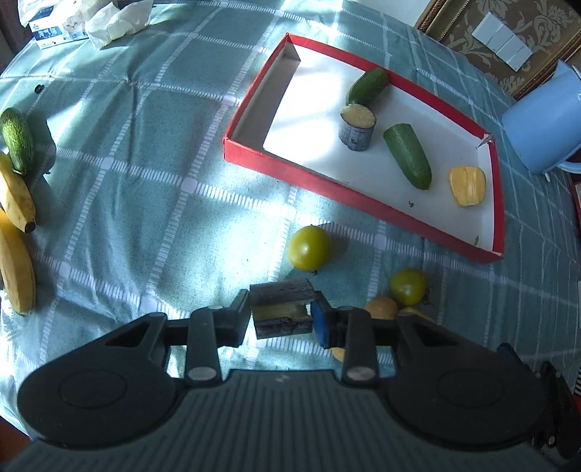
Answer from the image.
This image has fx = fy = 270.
1. Quick one: is the yellow-green round tomato under 7.4 centimeters wide? Yes or no?
yes
2. need distance the teal checked tablecloth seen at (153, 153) to the yellow ribbed jackfruit pod seen at (467, 185)
(Unit: centimetres)
33.2 centimeters
3. Please tell me whether the yellow core or the yellow-green round tomato is farther from the camera.
the yellow-green round tomato
4. what is distance between the yellow-green round tomato seen at (309, 248) and the yellow core seen at (281, 309)
(Unit: centimetres)
7.2 centimeters
